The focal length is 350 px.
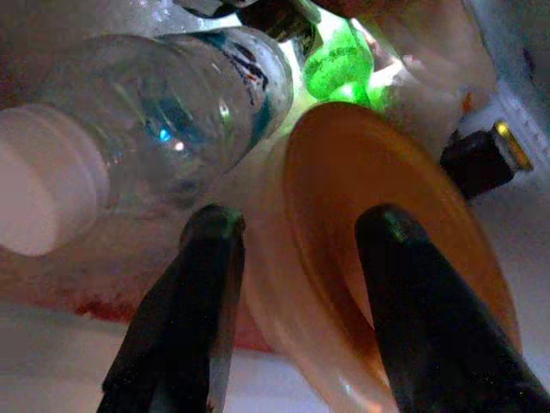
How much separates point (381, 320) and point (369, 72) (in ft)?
0.921

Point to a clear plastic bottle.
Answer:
(154, 113)

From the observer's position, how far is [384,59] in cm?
31.5

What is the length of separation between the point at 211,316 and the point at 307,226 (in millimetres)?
51

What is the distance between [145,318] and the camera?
0.203 feet

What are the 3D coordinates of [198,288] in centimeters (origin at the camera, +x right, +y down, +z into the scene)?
(-1.5, 1.6, 6.6)

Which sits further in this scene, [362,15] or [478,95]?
[478,95]

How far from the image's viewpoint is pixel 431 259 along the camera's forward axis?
73mm

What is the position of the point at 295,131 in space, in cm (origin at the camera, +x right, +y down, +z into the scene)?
(0.6, -2.7, 12.5)

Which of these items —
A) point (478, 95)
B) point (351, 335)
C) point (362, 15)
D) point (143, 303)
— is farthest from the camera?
point (478, 95)

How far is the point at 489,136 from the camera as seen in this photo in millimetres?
399

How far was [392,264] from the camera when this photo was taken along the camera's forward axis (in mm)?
77

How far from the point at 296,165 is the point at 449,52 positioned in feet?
0.846

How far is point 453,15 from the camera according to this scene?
0.271 m

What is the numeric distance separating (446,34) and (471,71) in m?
0.052

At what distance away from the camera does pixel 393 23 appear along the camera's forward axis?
0.283 metres

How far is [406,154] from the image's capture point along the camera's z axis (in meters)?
0.194

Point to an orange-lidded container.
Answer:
[335, 163]

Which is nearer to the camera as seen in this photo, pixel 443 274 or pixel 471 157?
pixel 443 274
